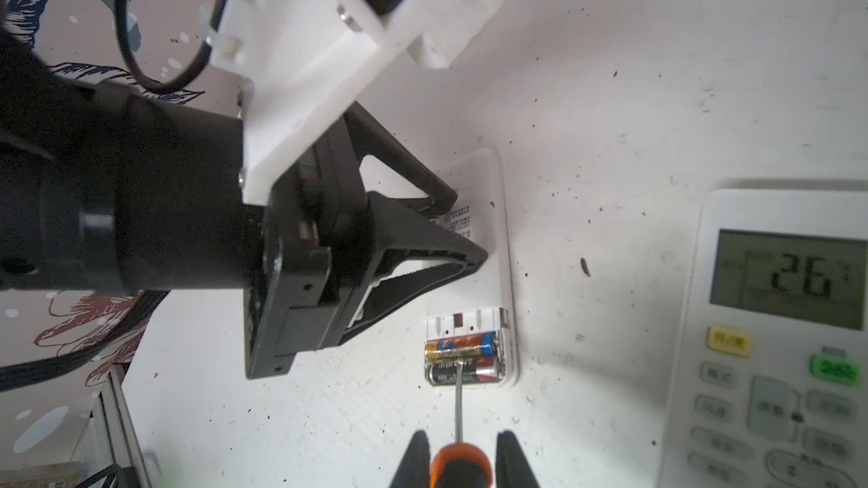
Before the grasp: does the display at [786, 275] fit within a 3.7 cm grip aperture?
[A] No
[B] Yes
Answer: B
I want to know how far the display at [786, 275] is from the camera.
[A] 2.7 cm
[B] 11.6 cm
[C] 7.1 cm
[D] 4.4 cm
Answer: B
